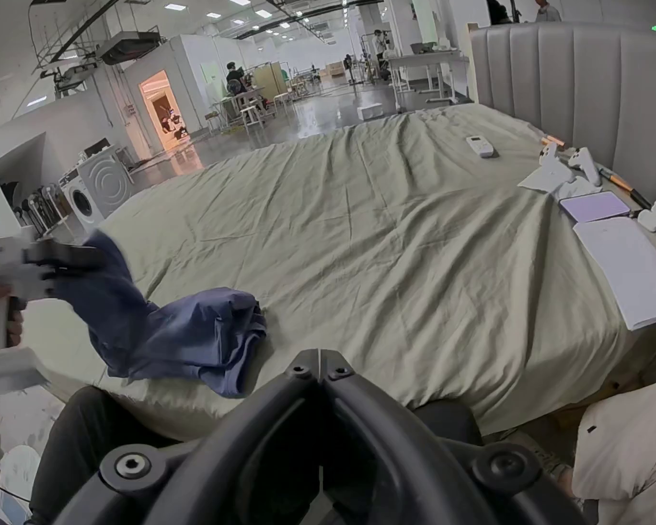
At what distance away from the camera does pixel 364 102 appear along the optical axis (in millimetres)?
4168

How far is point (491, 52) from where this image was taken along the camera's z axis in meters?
0.693

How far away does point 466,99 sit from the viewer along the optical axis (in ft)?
9.394

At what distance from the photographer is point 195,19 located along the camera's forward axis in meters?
4.930

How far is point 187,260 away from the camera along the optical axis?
0.542 metres

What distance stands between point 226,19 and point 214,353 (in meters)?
8.812

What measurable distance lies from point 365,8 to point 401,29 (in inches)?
85.61

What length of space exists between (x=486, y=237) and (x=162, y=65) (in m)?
8.537

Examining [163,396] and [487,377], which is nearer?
[487,377]

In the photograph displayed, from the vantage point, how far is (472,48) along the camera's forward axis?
811mm

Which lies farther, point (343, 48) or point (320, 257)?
point (343, 48)

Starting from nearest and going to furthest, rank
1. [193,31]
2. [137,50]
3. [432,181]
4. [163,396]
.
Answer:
[163,396] < [432,181] < [137,50] < [193,31]

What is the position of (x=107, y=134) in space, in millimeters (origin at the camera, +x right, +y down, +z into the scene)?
(-6260, -3469, 5377)

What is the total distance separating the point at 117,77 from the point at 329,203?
9.027 metres

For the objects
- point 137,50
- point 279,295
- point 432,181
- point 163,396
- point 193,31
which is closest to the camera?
point 163,396

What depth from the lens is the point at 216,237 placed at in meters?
0.591

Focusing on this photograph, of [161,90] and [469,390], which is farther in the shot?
[161,90]

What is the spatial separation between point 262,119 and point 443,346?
603.8 centimetres

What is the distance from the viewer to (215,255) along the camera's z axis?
1.738 feet

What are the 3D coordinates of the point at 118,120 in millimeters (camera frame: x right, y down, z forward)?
(-5977, -3878, 5439)

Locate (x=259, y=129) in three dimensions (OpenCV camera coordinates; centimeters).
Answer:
(-129.4, -249.8, 460.5)

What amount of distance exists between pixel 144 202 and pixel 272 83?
6309mm

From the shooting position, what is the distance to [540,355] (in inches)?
8.94
